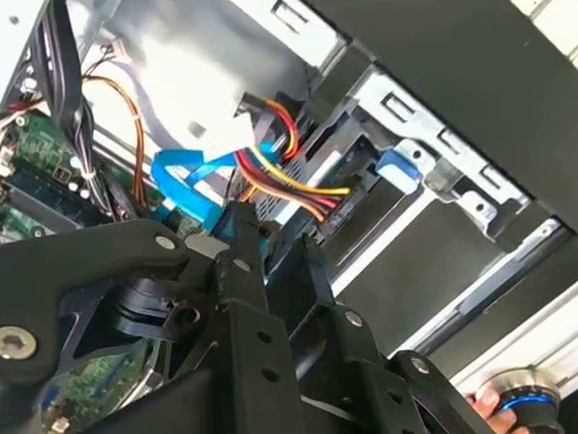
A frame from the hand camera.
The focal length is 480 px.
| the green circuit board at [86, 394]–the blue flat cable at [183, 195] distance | 34.2 cm |
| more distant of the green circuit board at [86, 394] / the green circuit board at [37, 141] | The green circuit board at [86, 394] |
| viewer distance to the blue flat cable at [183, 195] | 16.8 cm |
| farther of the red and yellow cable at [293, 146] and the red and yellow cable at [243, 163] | The red and yellow cable at [293, 146] |
